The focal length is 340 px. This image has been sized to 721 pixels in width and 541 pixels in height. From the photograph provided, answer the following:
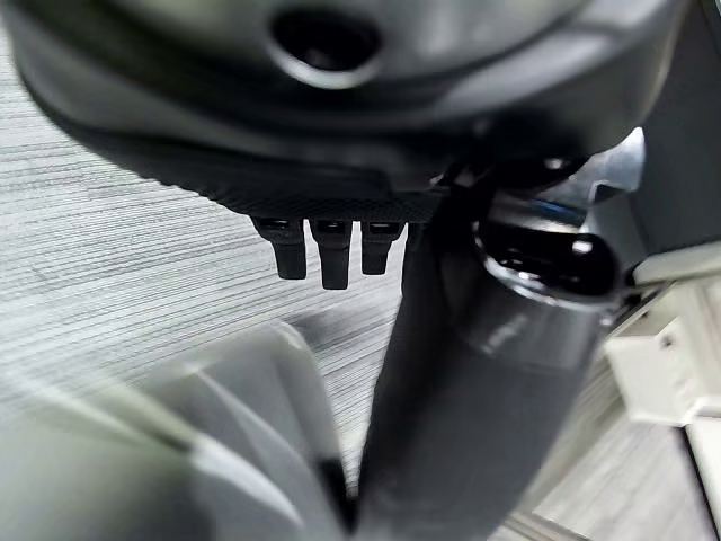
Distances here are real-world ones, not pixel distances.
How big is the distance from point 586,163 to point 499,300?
0.097 ft

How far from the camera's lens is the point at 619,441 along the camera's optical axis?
0.968 meters

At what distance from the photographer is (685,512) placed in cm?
108.0

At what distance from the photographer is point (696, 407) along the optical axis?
3.202ft

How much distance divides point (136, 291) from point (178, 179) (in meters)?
0.575

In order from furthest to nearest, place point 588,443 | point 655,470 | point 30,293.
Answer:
point 655,470 > point 588,443 > point 30,293

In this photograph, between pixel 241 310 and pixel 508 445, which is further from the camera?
pixel 241 310

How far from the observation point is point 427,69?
0.050 m

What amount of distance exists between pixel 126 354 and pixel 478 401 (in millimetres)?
604

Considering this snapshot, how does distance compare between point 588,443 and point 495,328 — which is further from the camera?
point 588,443

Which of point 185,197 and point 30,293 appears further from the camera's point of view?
point 185,197

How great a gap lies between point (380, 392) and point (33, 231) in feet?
2.140

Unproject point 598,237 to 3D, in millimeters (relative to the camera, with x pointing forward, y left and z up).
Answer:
(61, -39, 8)

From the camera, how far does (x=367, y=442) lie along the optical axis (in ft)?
0.281

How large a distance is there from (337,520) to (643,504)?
133.3 cm

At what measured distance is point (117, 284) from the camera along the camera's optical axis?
0.529m

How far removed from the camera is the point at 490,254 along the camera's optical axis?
0.207 ft

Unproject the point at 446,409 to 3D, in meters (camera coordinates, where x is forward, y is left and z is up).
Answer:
(0.071, -0.014, -0.026)

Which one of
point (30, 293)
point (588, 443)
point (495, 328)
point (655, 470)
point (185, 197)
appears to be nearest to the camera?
point (495, 328)

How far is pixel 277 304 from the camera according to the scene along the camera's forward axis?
2.056ft

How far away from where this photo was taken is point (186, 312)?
0.563 m

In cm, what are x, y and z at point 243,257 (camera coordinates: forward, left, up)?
(61.4, 24.0, 4.7)

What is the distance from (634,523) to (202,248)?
4.359 ft
